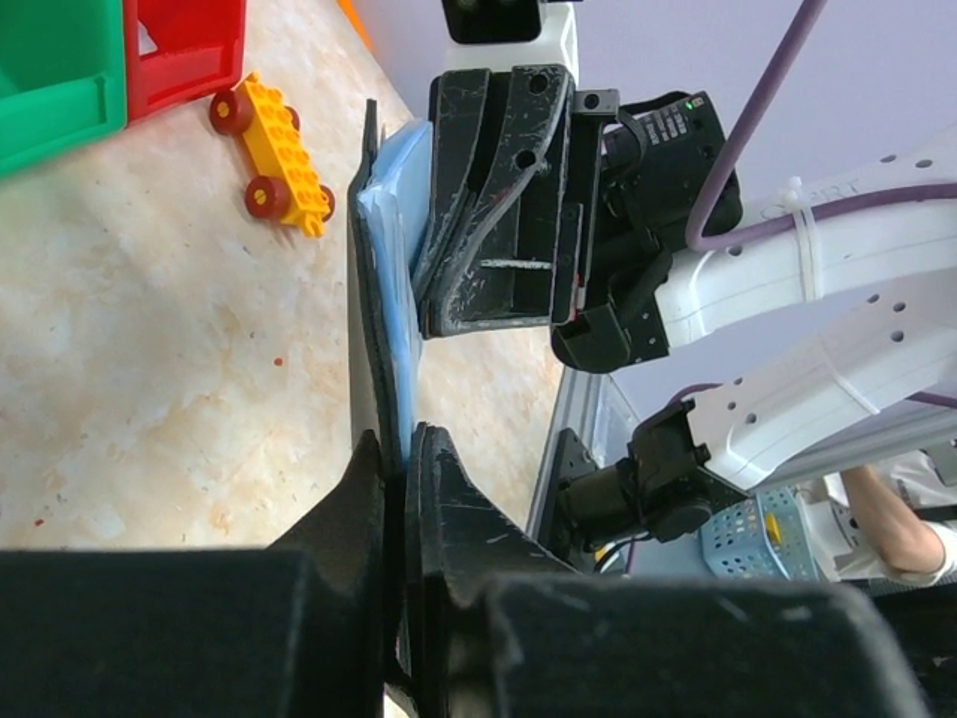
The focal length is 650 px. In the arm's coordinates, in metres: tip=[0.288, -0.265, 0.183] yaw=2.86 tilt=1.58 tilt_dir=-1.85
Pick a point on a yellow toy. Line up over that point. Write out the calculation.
Yellow toy: at (290, 201)
Spot straight below the gripper: (75, 616)
Offset right in the image ≈ 0.037 m
Offset up in the image ≈ 0.263 m
Image right, in the arm's axes = (cos(yaw), sin(yaw)) = (cos(2.86), sin(2.86)) = (-0.961, 0.278)
Image up, in the arm's axes = (-sin(yaw), cos(yaw)) = (-0.278, -0.961)
Move = offset right × image right + offset up × image up = 0.037 × (-0.961, 0.278) + 0.263 × (-0.278, -0.961) = (-0.109, -0.242) m
Target = tip + move = (0.288, -0.265) + (-0.109, -0.242) = (0.179, -0.507) m
Length of the move = √((-0.109)² + (-0.242)²) = 0.265 m
Lined up to begin with (within 0.02 m)? 0.265 ≥ 0.02, so no
